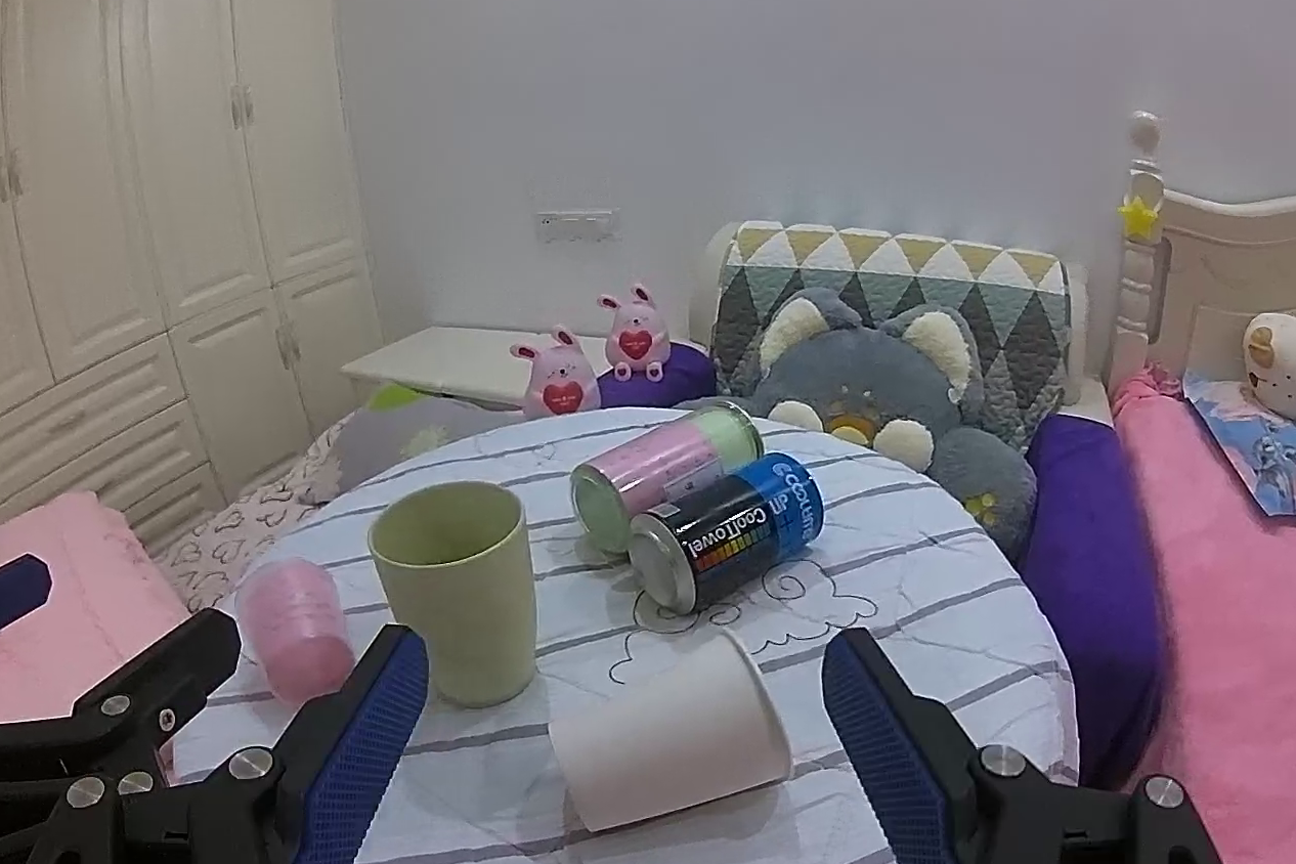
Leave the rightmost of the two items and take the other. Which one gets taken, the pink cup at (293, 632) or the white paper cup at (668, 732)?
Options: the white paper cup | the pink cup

the pink cup

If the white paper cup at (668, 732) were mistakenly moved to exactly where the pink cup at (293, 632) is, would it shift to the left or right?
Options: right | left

left

